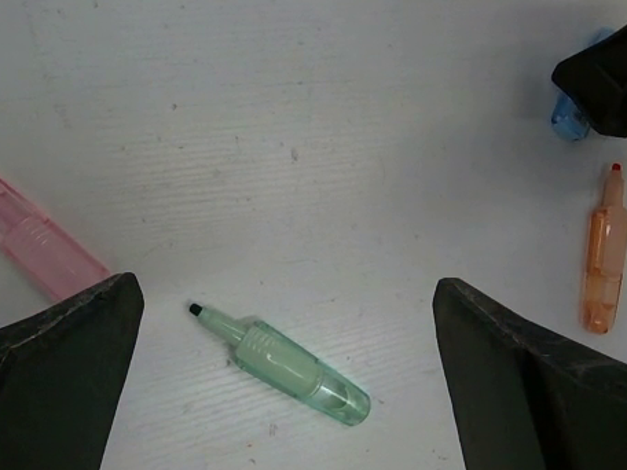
* **the green marker at <270, 356> width estimate:** 25 millimetres
* **the orange marker at <609, 221> camera distance:** 362 millimetres
* **the orange marker at <609, 221> width estimate:** 26 millimetres
* **max dimension of the orange marker at <609, 221>:** 118 millimetres
* **the green marker at <270, 356> depth estimate:** 280 millimetres
* **the green marker at <270, 356> to the orange marker at <609, 221> straight line:** 249 millimetres
